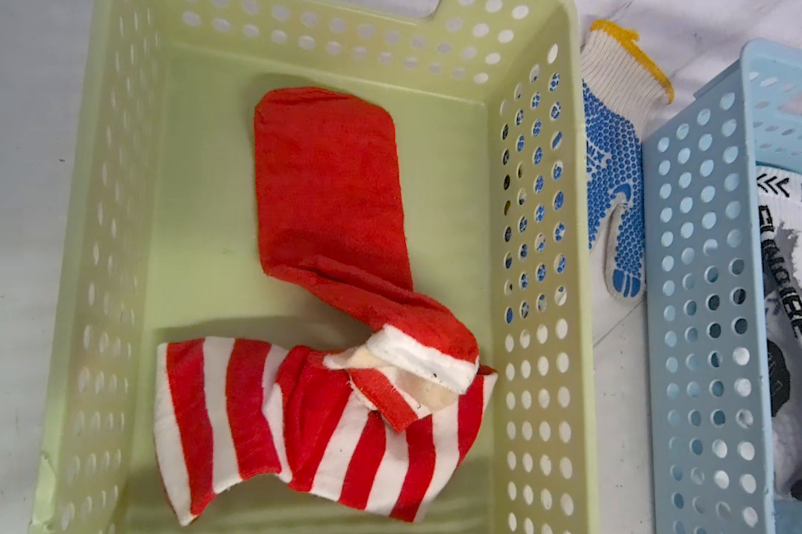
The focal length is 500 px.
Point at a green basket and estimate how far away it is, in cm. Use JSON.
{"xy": [204, 36], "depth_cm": 26.8}
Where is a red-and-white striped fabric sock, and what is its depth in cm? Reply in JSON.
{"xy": [258, 412], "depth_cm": 21.5}
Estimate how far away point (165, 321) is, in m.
0.256
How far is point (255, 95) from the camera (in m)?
0.283
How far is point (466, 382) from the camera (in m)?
0.246
